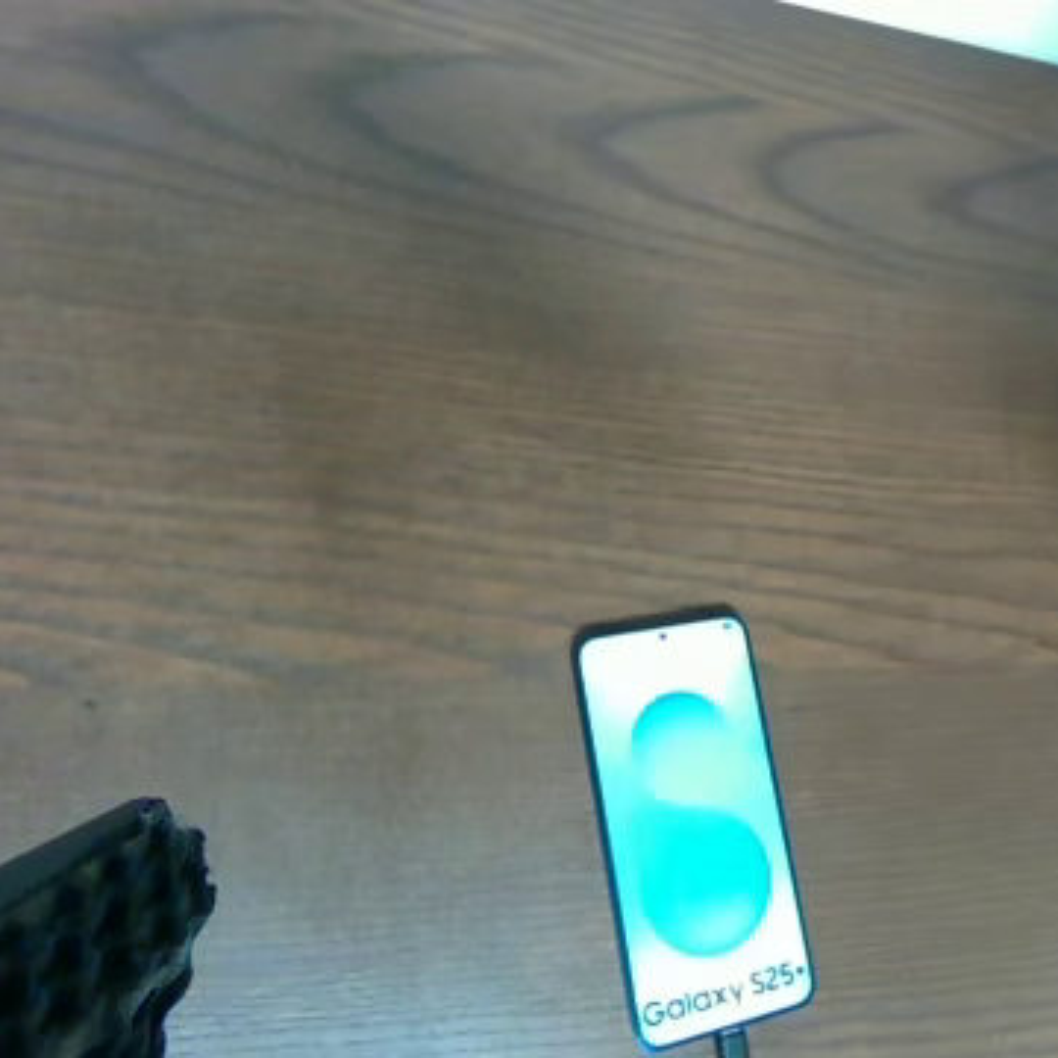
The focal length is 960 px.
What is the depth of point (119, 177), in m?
0.370
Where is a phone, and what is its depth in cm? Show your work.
Position in the image: (692, 818)
Edge pixels: (604, 840), (781, 810)
Size in pixels = sqrt((781 - 604)^2 + (840 - 810)^2) = 180 px
Physical size ≈ 7.4 cm
Depth = focal length * physical size / size in pixels = 960 * 7.4 / 180 = 39.5 cm
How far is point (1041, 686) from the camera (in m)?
0.455
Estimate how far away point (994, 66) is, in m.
0.545
